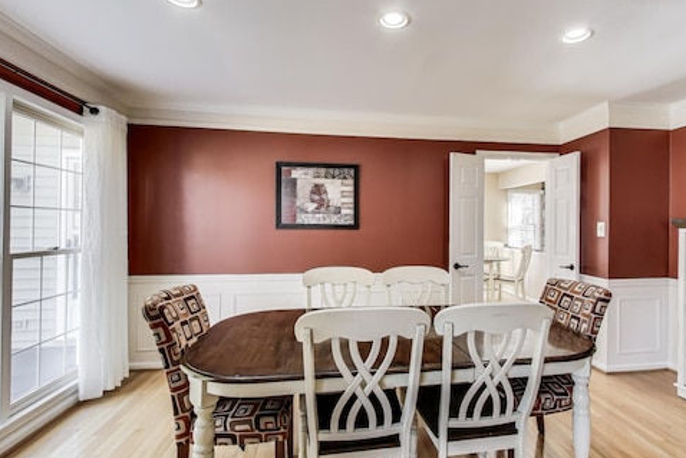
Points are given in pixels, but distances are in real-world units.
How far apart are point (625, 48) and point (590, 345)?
179 cm

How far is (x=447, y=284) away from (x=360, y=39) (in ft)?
5.48

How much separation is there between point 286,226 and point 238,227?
0.43 m

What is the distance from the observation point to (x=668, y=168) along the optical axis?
3152 mm

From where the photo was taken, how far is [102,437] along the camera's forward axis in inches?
97.3

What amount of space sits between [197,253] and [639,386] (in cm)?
392

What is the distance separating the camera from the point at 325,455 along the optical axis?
1450mm

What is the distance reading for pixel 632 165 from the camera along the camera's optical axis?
3.15 m

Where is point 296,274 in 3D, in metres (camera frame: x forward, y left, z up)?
(3.70, 0.42, -0.44)

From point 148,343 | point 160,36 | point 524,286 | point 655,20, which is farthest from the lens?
point 524,286

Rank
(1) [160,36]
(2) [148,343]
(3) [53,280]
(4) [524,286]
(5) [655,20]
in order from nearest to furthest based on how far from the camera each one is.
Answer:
(5) [655,20] < (1) [160,36] < (3) [53,280] < (2) [148,343] < (4) [524,286]

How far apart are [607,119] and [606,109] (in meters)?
0.09

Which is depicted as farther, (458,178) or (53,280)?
(458,178)

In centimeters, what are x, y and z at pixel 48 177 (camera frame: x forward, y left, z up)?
(292, 200, 35)

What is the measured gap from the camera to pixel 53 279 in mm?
2969

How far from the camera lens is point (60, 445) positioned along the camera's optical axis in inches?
94.6

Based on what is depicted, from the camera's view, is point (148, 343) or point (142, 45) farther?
point (148, 343)

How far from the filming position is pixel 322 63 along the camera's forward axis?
2641mm

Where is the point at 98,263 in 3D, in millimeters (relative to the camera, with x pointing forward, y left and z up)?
(3051, 1768, -262)

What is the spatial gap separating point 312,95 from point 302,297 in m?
1.80

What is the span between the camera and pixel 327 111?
3626 millimetres

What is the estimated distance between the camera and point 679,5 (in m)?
1.73

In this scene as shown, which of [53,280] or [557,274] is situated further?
[557,274]
